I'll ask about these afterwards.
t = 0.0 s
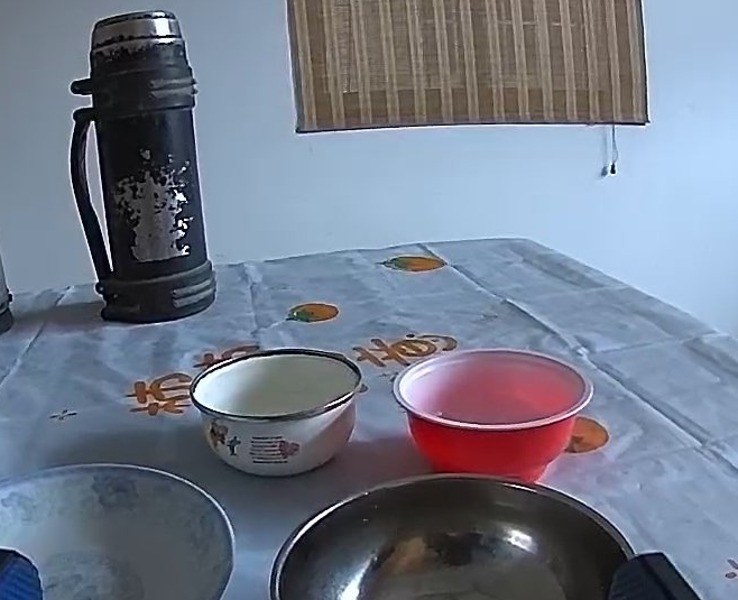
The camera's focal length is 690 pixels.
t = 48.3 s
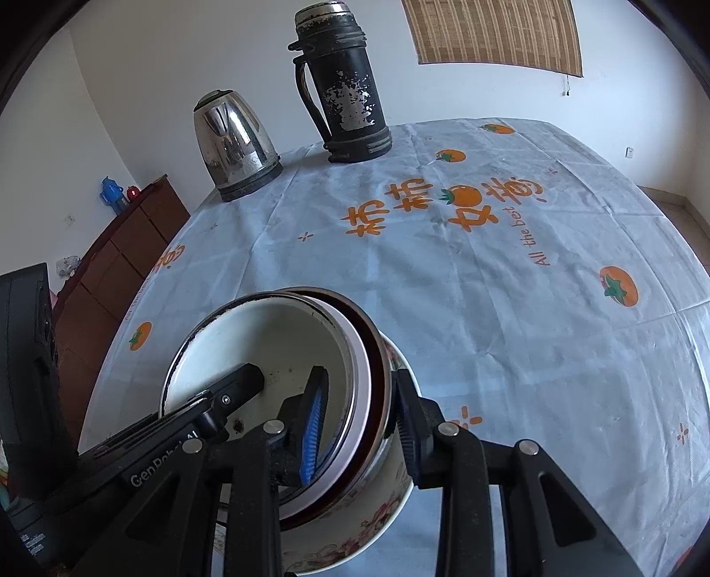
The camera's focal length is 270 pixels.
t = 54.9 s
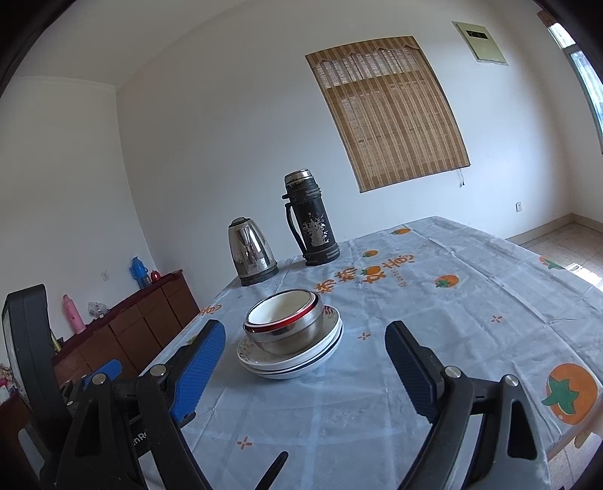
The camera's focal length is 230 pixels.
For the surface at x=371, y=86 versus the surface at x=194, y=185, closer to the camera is the surface at x=371, y=86.
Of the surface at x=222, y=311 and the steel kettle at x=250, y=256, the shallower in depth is the surface at x=222, y=311.
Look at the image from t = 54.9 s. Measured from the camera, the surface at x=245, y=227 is 3 ft away.
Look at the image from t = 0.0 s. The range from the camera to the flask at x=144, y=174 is 2 ft.
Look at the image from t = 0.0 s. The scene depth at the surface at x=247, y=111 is 6 ft.
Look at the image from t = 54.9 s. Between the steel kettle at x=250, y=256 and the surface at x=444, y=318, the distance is 2 ft.
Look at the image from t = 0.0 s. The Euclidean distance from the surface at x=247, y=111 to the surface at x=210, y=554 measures 6 ft.
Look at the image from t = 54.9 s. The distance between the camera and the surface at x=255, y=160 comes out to 7 ft.
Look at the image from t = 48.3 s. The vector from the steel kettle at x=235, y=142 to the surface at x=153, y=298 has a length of 1 ft.
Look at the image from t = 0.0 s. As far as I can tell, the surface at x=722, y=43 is 7 ft from the camera.
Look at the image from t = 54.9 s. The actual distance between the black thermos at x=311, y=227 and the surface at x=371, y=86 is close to 6 ft.
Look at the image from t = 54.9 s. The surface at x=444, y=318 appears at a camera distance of 1 ft.
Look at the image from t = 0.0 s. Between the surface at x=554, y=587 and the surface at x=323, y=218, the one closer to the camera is the surface at x=554, y=587.
